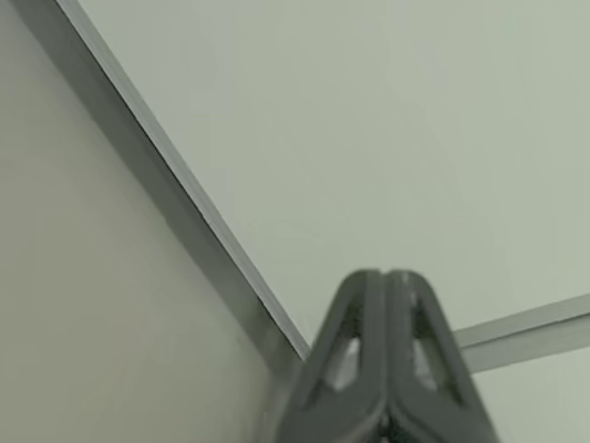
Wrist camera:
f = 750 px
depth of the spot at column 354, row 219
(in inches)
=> 33.4 inches.
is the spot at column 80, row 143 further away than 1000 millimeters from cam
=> No.
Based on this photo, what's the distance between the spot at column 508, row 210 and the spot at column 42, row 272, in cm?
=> 47.8 centimeters.
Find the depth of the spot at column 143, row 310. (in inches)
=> 32.9 inches.
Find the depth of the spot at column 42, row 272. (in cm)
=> 72.8 centimeters.
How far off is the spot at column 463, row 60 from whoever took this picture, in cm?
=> 72.3 centimeters.
